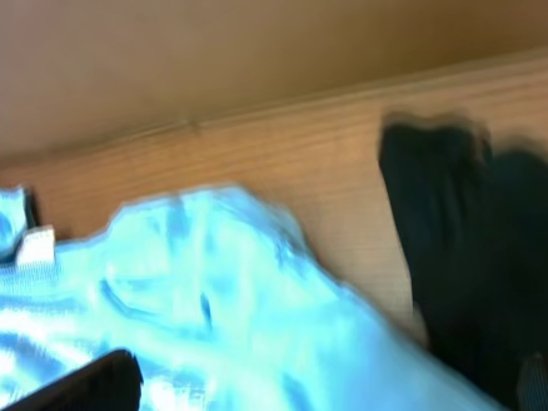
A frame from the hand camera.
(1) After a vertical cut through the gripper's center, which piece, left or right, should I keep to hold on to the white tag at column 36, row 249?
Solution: left
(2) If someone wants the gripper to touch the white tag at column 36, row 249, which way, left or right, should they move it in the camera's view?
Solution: left
